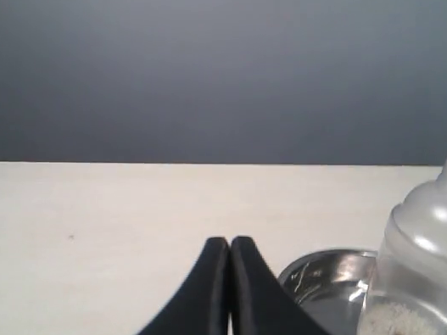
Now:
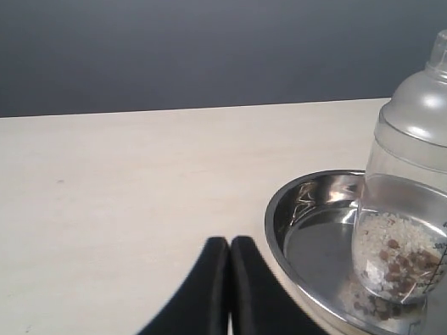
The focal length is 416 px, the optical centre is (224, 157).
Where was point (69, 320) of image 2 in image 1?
out of view
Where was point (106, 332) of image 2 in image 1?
out of view
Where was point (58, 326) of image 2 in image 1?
out of view
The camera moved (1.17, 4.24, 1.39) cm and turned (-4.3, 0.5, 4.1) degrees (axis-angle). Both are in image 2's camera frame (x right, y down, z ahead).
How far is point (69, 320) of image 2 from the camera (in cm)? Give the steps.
In image 1: out of view, so can't triangulate
Depth by eye ~ 33.3 cm
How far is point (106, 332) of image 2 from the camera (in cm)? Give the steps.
In image 1: out of view, so can't triangulate
Depth by eye ~ 32.4 cm
